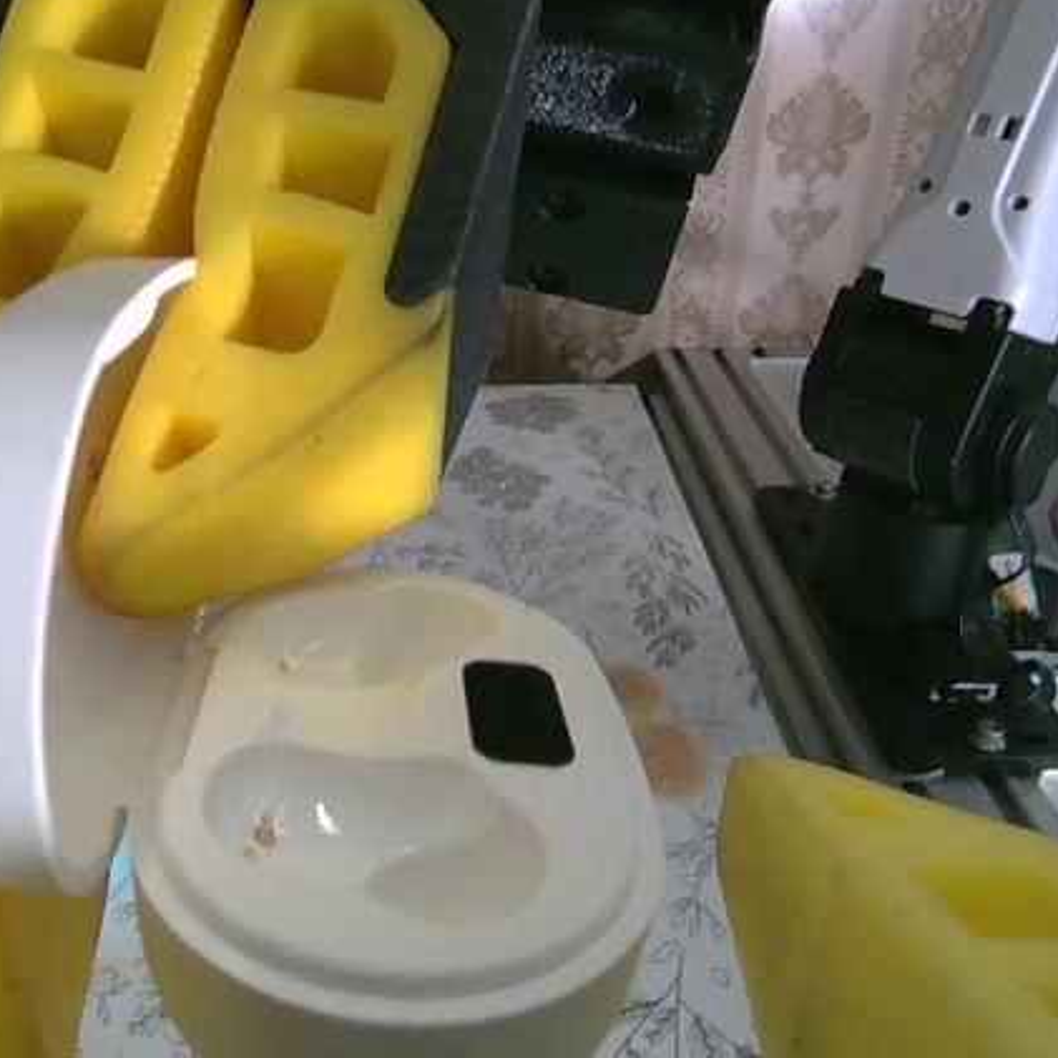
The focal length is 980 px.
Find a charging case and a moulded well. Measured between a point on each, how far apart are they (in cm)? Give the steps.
Charging case: pixel (410, 858), depth ≈ 6.3 cm
Moulded well: pixel (335, 820), depth ≈ 6.5 cm
Gap across the image ≈ 0.5 cm
Depth gap = 6.5 - 6.3 = 0.2 cm
Distance = √(gap across the image² + depth gap²) = √(0.5² + 0.2²) = 0.5 cm
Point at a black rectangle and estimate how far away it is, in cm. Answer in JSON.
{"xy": [516, 712], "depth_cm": 7.5}
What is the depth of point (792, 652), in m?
0.426
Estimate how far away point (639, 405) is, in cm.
64.7
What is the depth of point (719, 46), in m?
0.118
